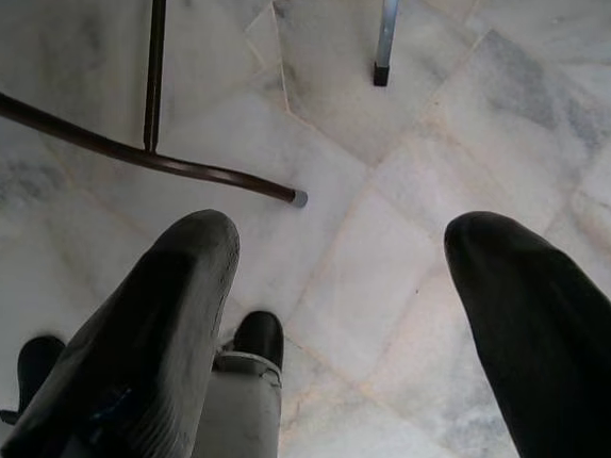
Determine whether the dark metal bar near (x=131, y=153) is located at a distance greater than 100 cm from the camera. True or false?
False

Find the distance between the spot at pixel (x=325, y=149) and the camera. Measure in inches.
That's 26.9 in.

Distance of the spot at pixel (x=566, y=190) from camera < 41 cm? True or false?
False

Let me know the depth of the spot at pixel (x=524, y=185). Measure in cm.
It's about 67.8 cm away.

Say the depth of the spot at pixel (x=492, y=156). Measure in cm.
It's about 68.5 cm away.

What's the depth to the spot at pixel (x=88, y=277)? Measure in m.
About 0.651 m.

